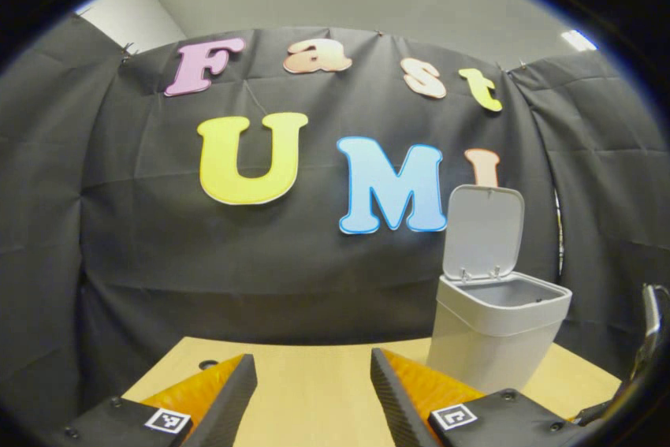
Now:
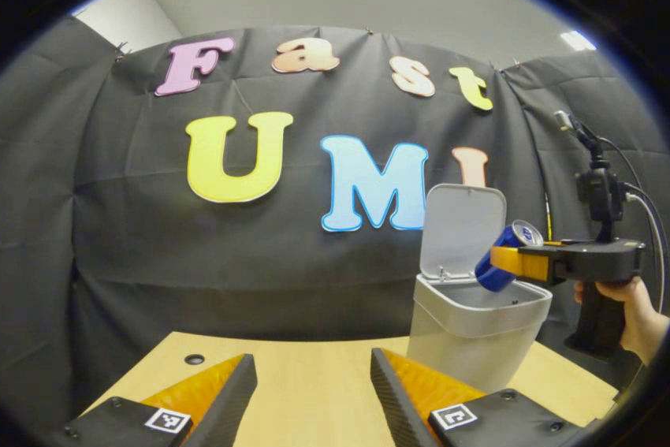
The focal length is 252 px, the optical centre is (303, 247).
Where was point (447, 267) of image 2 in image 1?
[468, 268]
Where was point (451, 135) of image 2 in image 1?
[463, 136]
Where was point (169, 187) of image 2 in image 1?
[181, 189]
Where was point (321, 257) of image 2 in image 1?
[339, 259]
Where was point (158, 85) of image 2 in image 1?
[168, 85]
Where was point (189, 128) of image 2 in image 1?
[201, 128]
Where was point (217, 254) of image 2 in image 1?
[232, 257]
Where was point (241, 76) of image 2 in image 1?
[253, 77]
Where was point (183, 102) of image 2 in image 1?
[194, 102]
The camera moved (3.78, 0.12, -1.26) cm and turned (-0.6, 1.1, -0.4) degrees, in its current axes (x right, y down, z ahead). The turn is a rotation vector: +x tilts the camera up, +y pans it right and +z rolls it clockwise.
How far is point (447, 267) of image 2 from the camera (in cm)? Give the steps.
In image 1: (468, 268)
Lens distortion: too large to triangulate
Depth ~ 49.3 cm
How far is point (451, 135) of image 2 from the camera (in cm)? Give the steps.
In image 1: (463, 136)
Lens distortion: too large to triangulate
Depth ~ 74.9 cm
